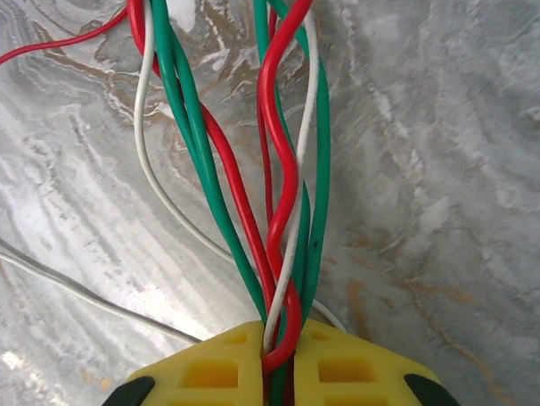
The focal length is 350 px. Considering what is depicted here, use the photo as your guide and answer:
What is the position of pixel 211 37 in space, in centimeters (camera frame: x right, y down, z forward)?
(-1.8, -5.2, 11.0)

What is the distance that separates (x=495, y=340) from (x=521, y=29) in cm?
7.6

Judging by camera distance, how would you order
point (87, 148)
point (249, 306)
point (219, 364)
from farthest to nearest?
point (87, 148) → point (249, 306) → point (219, 364)

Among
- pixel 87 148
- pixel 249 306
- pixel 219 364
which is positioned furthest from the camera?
pixel 87 148

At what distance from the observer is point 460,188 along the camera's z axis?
8.6 centimetres

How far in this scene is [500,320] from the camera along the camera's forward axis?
81 mm

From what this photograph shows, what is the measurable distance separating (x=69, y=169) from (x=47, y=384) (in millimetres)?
74

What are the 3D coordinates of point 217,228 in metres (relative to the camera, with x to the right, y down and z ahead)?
(-0.016, 0.008, 0.104)

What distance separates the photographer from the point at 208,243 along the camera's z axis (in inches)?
4.10

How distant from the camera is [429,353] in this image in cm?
8.5

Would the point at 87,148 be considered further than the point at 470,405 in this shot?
Yes

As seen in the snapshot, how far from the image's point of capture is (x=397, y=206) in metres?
0.09

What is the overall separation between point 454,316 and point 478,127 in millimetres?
47

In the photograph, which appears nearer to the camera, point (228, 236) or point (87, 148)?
point (228, 236)

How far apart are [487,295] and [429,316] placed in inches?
0.57

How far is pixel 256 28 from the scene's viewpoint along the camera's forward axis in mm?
100

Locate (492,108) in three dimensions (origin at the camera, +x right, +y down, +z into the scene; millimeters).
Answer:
(55, -23, 85)

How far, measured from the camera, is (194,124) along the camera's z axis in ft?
0.26

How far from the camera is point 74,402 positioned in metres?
0.12

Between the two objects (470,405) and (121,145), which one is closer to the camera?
(470,405)

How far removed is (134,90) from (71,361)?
9.4cm

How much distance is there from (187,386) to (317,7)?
102mm

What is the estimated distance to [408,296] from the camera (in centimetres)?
8.7
